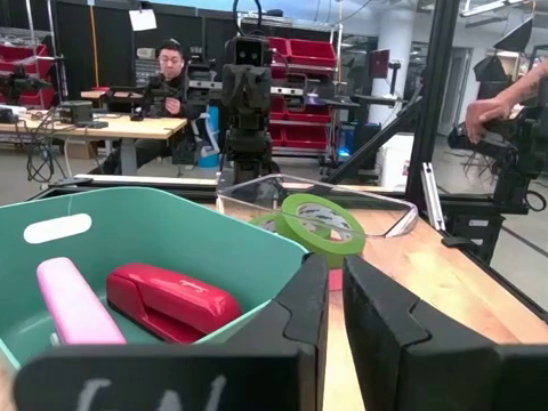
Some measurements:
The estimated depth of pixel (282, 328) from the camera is 2.5 in.
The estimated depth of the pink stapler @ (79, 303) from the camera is 11.5 in.
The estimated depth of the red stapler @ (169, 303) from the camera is 13.5 in.
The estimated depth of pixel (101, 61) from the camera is 195.2 in.
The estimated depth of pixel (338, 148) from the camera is 180.5 in.
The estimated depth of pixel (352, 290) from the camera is 3.5 in.
